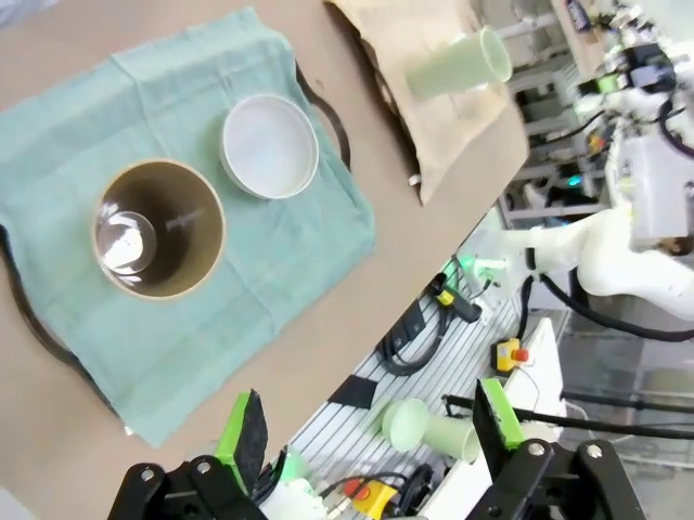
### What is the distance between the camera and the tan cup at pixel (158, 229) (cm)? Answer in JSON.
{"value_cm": 33.6}

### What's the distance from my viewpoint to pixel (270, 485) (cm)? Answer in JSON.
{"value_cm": 55.7}

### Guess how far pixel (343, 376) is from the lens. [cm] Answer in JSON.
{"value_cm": 52.7}

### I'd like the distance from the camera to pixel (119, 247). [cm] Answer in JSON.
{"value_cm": 32.7}

